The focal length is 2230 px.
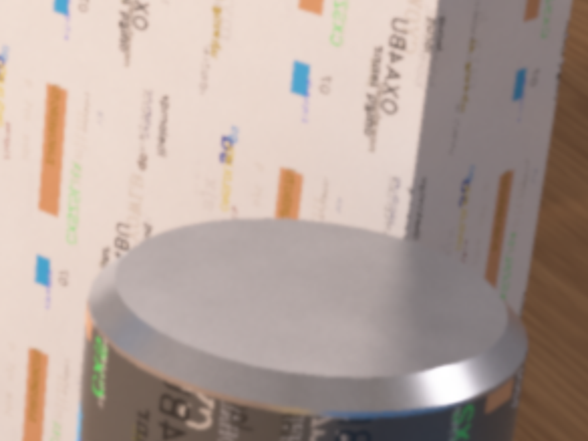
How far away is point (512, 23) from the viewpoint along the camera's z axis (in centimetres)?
42.6

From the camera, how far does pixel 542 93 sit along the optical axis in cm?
44.5

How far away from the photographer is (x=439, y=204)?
0.42m

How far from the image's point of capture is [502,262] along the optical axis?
1.486ft

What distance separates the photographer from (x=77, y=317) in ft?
1.55

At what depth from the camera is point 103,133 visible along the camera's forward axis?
17.95 inches

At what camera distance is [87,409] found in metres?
0.37

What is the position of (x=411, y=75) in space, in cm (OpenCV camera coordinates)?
(2.1, -2.6, 40.8)

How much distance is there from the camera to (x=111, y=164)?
45.7 centimetres

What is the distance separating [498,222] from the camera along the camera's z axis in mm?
446
